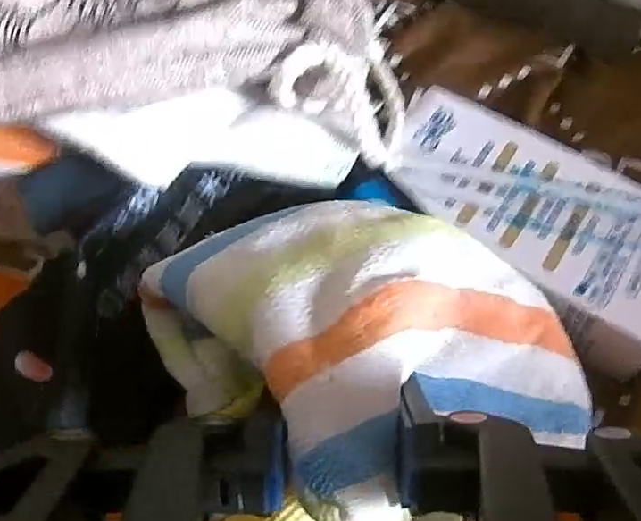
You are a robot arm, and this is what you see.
Question: Estimate the camera's range to the spot at (x=514, y=173). Answer in a sentence.
Answer: Its depth is about 213 mm.

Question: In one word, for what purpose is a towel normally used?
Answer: Drying

Question: Can you tell how far the grey drawstring bag at pixel (x=118, y=38) is from the camera? Answer in a sentence.
Answer: The camera is 167 mm from the grey drawstring bag at pixel (x=118, y=38).

Question: Estimate the distance between the camera and the white box at pixel (x=555, y=217). Answer in a sentence.
Answer: Its depth is about 204 mm.

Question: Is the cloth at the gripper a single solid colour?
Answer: No, it is striped.

Question: i need the depth for the striped towel at pixel (x=377, y=317)
Tell me briefly.
Answer: Somewhere near 125 mm.

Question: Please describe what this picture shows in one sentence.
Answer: A dark gripper is at a striped cloth in white, orange, blue and yellow-green, amid a clutter of items that includes a grey knitted-looking fabric item with a white cord and a white printed box.

